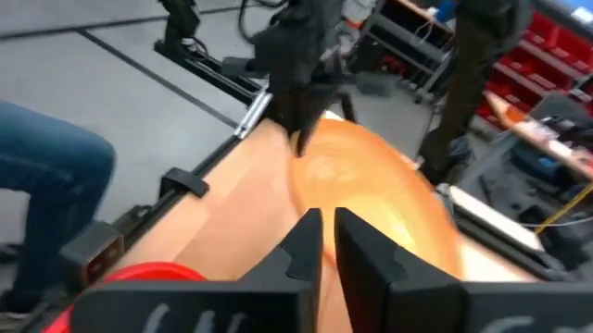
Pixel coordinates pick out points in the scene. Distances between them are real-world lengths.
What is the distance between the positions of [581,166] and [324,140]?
2.45 meters

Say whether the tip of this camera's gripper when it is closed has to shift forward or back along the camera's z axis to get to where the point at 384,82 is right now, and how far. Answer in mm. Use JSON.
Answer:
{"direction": "forward", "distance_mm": 152}

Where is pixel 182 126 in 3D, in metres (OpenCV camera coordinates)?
(-0.621, -0.223, 1.606)

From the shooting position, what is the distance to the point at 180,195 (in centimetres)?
39.0

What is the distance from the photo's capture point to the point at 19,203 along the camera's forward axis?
0.96 meters

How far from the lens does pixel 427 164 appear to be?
0.57m

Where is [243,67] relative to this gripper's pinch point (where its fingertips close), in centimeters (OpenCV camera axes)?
(-6.6, -12.1, 19.4)

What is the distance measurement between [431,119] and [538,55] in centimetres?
128.1

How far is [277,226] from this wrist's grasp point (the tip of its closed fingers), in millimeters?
324

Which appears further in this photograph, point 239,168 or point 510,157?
point 510,157

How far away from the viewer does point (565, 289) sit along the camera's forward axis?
0.112 feet

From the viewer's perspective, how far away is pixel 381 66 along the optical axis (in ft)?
11.44

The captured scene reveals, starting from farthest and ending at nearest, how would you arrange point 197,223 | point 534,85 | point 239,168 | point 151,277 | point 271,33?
point 534,85
point 239,168
point 197,223
point 151,277
point 271,33

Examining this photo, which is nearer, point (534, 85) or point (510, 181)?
point (510, 181)

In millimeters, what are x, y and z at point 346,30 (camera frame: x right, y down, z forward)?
(407, -1140, 2477)

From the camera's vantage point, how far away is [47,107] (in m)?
1.32

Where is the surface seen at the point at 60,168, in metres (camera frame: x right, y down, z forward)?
(-0.429, 0.002, 0.533)

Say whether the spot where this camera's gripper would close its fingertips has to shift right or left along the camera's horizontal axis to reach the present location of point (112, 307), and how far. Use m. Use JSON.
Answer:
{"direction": "left", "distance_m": 0.033}

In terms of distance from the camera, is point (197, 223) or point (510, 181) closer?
point (197, 223)

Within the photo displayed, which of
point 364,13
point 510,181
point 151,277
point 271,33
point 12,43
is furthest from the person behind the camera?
point 510,181

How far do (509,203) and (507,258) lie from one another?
8.834ft

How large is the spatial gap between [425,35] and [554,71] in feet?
4.77

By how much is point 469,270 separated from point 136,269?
533 millimetres

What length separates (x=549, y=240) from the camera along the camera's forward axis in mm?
2356

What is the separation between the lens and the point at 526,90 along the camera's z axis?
335.8 cm

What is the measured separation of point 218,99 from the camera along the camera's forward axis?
1.92 meters

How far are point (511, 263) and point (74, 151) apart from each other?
88.4 cm
